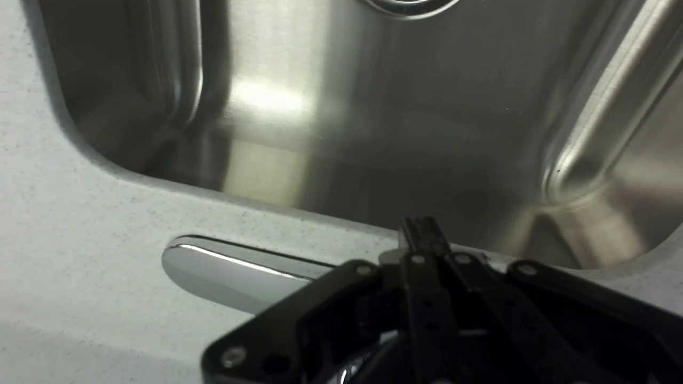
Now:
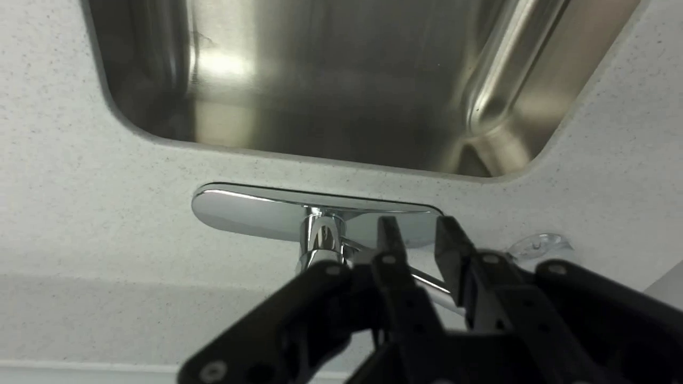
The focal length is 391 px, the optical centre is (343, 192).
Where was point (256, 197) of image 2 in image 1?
[242, 261]
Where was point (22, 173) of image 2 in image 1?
out of view
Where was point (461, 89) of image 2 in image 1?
[537, 142]
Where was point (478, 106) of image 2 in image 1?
[560, 167]
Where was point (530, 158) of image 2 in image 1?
[646, 247]
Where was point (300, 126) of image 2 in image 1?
[322, 172]
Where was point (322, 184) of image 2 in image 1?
[331, 252]
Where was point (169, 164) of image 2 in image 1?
[136, 205]
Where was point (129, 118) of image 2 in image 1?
[89, 143]
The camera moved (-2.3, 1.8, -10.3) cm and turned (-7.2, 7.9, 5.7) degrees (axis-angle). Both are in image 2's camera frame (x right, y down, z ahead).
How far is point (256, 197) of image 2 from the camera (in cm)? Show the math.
In image 1: (242, 261)
Lens distortion: small
Corrected for the turn = (242, 261) rotated by (7.2, -7.9, -5.7) degrees = (189, 226)
Parallax in x = 189 − 256 = -67 px
Pixels from centre = 189 − 343 = -154 px
Depth = (focal length × move right − pixels from centre × move ahead) ÷ parallax = (391 × (-2.3) − (-154) × (-10.3)) ÷ (-67) = (-899.3 − 1586.2) ÷ (-67) = -2485.5 ÷ (-67) = 37.1 cm
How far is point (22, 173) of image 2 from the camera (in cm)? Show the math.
In image 1: out of view, so can't triangulate
Estimated depth ≈ 35.3 cm
